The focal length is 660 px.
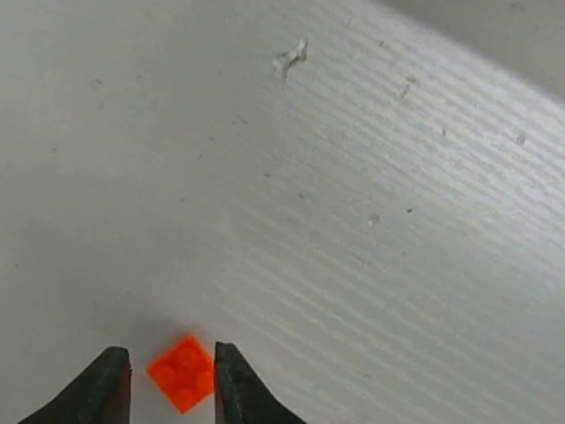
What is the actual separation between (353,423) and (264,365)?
2.9cm

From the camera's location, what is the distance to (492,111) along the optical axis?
17.5cm

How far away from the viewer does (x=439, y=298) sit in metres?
0.18

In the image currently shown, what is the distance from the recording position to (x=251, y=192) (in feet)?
0.57

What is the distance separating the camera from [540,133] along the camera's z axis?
0.575 ft

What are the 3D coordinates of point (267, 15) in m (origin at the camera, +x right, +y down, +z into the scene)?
(-0.004, -0.049, 0.172)

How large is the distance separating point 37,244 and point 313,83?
0.276ft

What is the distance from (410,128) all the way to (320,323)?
0.180 ft

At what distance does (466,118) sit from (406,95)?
0.02 meters

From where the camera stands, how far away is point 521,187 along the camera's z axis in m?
0.18

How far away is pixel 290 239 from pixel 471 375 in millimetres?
60

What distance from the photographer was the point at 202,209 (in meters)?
0.17

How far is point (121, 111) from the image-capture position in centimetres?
17.1

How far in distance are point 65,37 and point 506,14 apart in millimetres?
111

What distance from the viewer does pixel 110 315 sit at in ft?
0.56

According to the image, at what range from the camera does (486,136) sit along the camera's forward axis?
175 mm

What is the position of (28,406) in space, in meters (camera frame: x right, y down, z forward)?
(-0.071, 0.054, 0.172)

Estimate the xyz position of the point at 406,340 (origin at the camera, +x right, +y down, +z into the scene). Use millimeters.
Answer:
(32, 34, 176)
